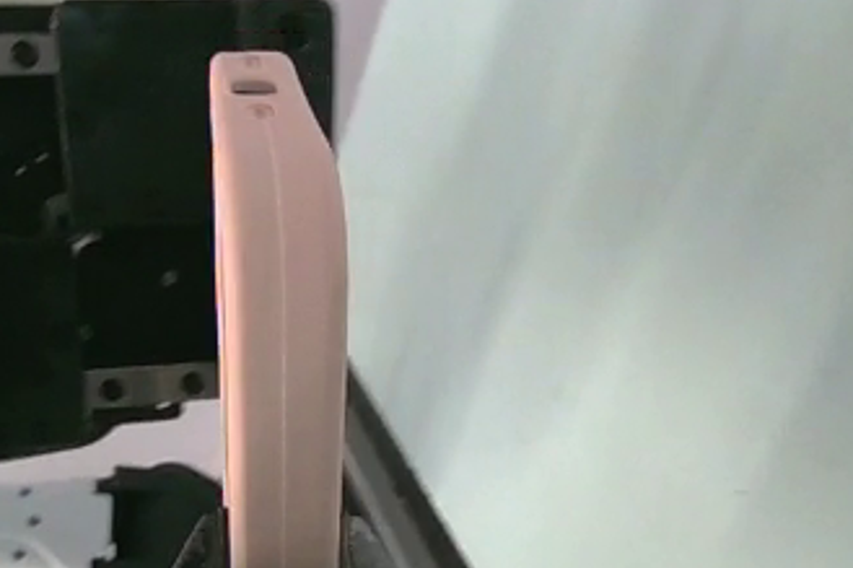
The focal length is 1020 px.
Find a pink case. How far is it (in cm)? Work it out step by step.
Location: (283, 304)
Opposite edges: (230, 542), (341, 538)
Size in pixels = √((341 - 230)² + (542 - 538)²) = 111 px
Actual size ≈ 1.2 cm
Depth = focal length × actual size / size in pixels = 1020 × 1.2 / 111 = 11.0 cm
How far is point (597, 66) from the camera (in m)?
0.421
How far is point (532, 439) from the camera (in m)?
0.432
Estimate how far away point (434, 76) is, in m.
0.584
